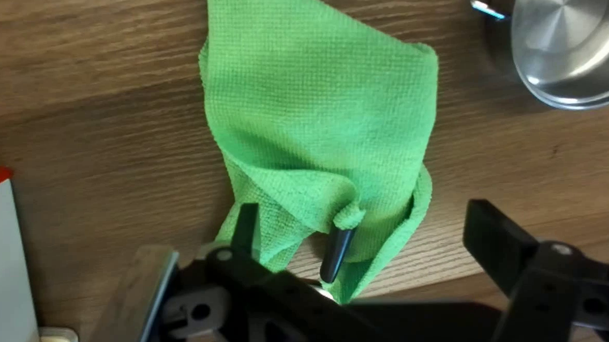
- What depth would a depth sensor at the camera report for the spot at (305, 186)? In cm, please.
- Roughly 19 centimetres
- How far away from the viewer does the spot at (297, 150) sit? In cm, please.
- Roughly 19 centimetres
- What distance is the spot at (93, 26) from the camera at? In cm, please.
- Roughly 19 centimetres
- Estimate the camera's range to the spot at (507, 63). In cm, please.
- Roughly 21 centimetres
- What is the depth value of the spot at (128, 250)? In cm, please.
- Roughly 24 centimetres
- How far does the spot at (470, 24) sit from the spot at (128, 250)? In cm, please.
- Roughly 24 centimetres
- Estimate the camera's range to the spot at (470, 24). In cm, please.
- Roughly 21 centimetres
